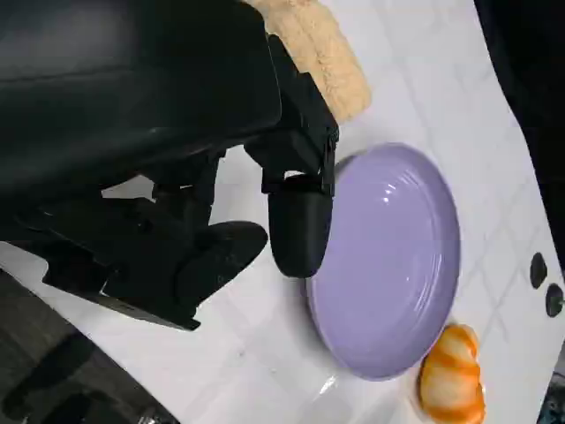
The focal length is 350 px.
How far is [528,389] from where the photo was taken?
0.536 metres

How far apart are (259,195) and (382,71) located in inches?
7.14

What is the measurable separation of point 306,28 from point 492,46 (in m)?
0.723

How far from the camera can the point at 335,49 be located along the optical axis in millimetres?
209

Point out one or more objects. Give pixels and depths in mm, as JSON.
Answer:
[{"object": "towel", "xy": [322, 57], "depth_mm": 206}]

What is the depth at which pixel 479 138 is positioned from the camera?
17.38 inches

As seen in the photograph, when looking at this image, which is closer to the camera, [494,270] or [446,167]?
[446,167]

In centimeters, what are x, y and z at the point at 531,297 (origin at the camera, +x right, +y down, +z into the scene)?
(38.7, 13.3, 54.3)

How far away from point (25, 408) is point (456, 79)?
3.324ft

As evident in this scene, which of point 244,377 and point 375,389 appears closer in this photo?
point 244,377

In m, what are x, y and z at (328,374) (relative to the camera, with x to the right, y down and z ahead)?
(0.034, 0.134, 0.286)

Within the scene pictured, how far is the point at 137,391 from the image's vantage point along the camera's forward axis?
872mm

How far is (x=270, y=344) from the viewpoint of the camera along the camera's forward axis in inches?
9.94

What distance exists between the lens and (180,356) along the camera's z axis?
21.4 centimetres

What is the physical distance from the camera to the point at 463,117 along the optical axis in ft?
1.366

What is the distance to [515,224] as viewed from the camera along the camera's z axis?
0.506 m

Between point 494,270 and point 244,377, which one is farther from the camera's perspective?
point 494,270

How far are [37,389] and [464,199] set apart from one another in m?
0.924
